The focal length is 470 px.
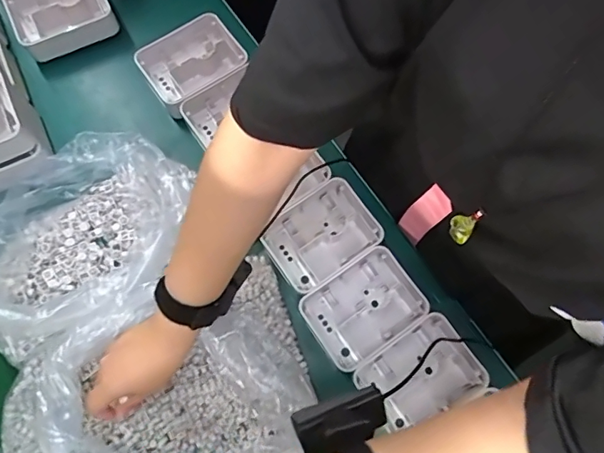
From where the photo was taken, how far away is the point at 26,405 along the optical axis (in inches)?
18.91

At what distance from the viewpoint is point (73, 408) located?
0.405m

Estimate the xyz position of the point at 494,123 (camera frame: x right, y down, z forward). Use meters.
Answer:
(0.104, -0.056, 0.253)

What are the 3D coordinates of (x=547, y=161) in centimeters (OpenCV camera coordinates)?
(12.7, -3.3, 24.1)

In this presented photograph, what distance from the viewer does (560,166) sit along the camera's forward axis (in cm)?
23.6

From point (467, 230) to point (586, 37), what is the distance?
15.1 centimetres

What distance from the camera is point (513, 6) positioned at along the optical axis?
0.212 m

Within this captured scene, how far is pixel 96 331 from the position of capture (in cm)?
44.3

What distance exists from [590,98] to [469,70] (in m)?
0.060

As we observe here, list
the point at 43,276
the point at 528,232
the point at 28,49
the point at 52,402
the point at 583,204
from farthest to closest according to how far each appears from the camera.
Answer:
1. the point at 28,49
2. the point at 43,276
3. the point at 52,402
4. the point at 528,232
5. the point at 583,204

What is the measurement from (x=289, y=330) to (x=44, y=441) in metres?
0.256

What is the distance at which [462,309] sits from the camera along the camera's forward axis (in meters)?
0.568

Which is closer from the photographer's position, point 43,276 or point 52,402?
point 52,402

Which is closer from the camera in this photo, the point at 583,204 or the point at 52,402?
the point at 583,204

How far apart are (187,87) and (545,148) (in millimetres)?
508

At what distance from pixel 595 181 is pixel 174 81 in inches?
20.99

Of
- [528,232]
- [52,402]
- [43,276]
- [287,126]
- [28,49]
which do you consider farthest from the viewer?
[28,49]

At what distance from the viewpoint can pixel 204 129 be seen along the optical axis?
621 millimetres

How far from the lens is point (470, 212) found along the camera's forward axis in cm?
32.0

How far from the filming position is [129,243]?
0.556 m

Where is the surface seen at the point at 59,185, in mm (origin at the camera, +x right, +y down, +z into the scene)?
(-299, -51, 575)

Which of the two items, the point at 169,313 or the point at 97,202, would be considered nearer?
the point at 169,313

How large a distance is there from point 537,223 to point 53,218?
52.5 cm
